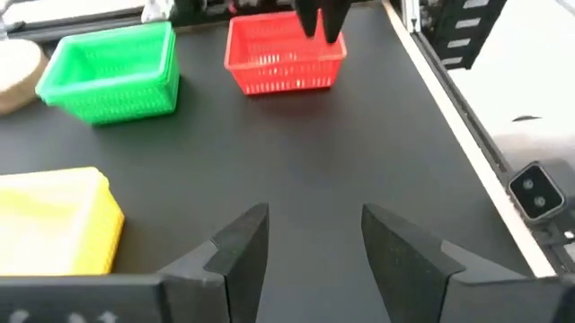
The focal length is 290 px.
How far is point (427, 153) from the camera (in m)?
0.336
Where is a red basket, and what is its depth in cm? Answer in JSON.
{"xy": [278, 62], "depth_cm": 36.6}
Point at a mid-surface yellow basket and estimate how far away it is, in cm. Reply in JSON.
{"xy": [60, 212], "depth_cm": 31.4}
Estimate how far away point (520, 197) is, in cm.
28.5
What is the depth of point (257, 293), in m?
0.086
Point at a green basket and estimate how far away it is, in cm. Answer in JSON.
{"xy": [124, 89], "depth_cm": 35.2}
